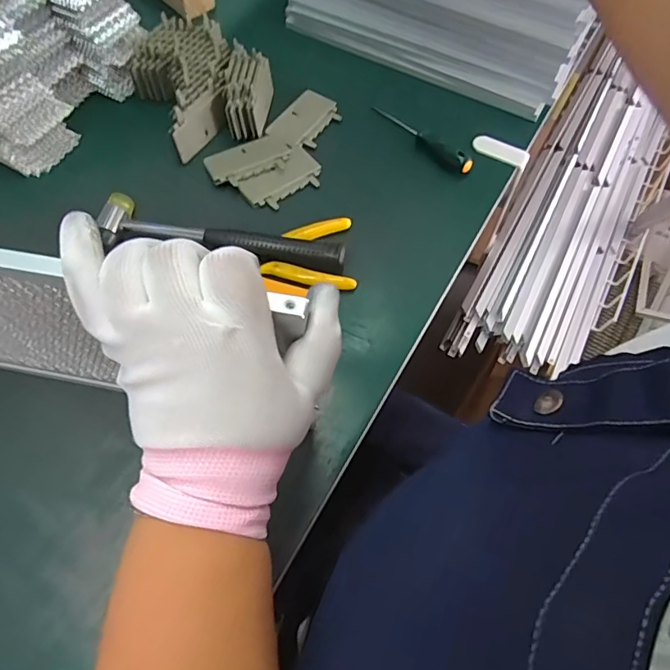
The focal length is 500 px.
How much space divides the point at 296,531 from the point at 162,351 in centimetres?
22.6

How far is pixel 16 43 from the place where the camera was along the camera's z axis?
44.4 centimetres

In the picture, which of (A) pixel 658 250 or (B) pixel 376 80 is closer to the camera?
(B) pixel 376 80

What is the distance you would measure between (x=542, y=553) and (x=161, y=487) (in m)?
0.157

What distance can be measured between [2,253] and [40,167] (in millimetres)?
354

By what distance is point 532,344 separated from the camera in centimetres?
62.4

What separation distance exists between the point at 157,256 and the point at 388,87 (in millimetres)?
525

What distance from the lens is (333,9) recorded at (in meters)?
0.594

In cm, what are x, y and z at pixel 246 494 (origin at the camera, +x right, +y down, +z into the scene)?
(-3.9, 7.1, 21.9)

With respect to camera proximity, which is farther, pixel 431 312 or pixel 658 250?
pixel 658 250

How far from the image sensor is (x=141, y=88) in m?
0.560

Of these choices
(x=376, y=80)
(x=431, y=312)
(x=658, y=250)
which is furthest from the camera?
(x=658, y=250)

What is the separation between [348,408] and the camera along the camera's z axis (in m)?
0.420

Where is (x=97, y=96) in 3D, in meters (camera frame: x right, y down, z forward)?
(-0.272, -0.272, 0.575)

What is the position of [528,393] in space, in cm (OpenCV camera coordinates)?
(9.3, 2.8, 23.9)

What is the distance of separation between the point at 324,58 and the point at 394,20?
0.111m

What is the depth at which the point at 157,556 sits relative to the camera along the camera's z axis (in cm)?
21.8

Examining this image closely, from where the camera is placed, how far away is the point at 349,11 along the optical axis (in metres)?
0.588

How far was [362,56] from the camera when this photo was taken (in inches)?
24.29

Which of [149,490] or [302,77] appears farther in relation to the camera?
[302,77]

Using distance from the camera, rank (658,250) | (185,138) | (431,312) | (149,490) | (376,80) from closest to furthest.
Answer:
(149,490), (431,312), (185,138), (376,80), (658,250)

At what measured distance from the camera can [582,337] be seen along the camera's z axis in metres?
0.670

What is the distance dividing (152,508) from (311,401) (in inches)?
3.30
